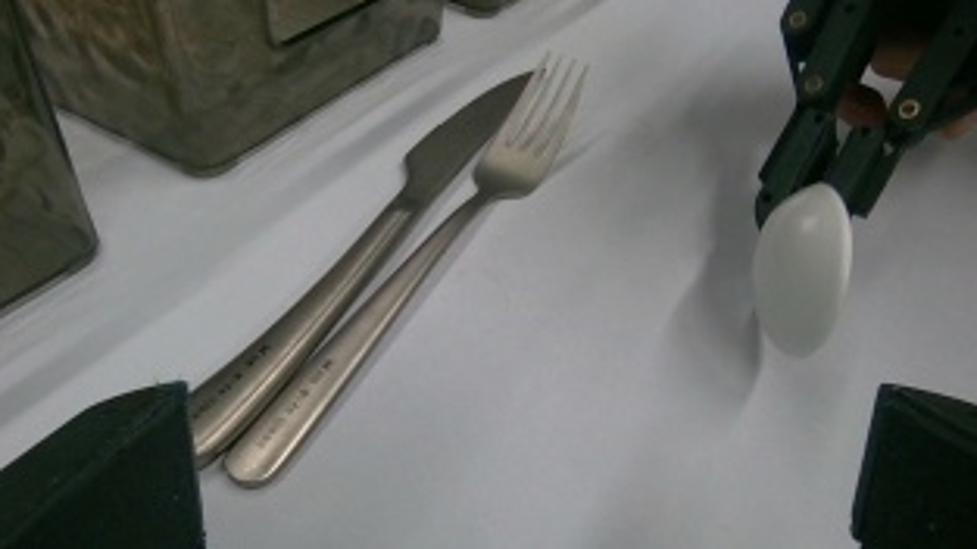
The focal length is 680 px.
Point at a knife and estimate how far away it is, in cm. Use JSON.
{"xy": [229, 400], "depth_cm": 16.6}
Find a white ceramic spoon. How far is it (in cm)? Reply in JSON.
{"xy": [803, 251], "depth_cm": 17.6}
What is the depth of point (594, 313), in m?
0.20
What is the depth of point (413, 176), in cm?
23.5
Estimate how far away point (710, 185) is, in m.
0.26
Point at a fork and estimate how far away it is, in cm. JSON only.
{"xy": [516, 157], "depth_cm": 25.2}
